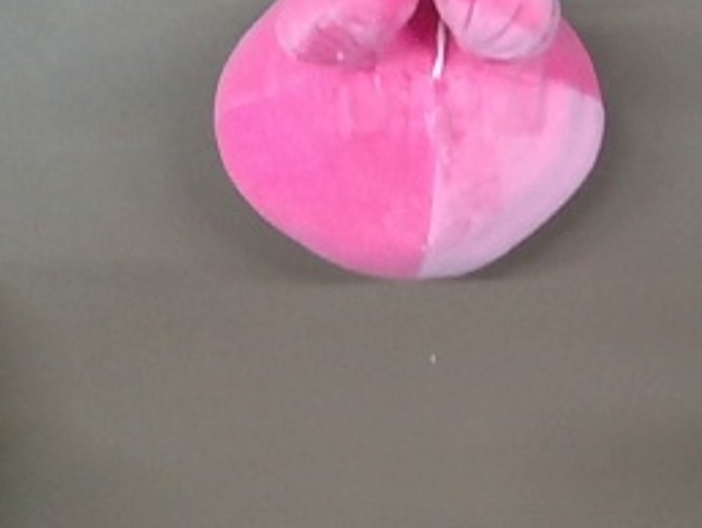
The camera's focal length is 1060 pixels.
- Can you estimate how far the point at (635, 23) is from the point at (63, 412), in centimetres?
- They're about 39 centimetres apart.
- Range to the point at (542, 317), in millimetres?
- It's 591 millimetres away.
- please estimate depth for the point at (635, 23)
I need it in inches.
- Around 22 inches.
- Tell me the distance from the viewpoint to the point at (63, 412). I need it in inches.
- 25 inches, roughly.
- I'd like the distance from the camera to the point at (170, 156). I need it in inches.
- That's 23 inches.
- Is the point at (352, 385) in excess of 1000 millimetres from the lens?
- no
